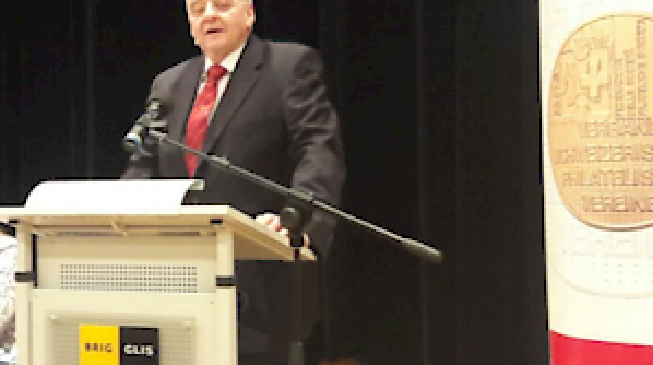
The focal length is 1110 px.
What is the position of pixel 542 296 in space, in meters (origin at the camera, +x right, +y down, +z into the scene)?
(0.74, 0.39, 4.00)

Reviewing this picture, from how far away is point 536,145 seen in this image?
13.3 feet

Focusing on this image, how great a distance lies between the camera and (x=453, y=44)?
13.8ft

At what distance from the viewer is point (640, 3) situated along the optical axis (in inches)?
120

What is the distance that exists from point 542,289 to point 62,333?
7.76ft

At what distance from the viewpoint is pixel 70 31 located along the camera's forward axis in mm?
4963

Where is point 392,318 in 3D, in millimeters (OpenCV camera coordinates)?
(242, 513, 4293)

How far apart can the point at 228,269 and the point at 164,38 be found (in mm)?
3015

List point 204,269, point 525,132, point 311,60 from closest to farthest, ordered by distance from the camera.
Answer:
point 204,269 < point 311,60 < point 525,132

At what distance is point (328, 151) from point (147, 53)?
2.30 m

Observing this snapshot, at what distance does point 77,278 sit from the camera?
6.55 ft

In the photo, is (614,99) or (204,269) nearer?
(204,269)

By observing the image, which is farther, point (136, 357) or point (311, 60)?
point (311, 60)

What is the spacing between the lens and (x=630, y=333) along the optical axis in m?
3.07

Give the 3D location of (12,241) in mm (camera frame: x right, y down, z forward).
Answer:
(-819, 156, 2823)

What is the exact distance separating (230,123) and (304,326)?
62 cm

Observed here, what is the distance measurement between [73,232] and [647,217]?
5.46ft

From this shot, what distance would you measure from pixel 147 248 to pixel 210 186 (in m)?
0.76

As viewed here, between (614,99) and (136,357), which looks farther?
(614,99)

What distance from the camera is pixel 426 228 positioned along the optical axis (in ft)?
13.7

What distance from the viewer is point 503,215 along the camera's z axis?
4.12 metres

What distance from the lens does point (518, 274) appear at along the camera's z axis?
4089 millimetres

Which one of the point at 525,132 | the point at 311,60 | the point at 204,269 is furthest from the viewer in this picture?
the point at 525,132
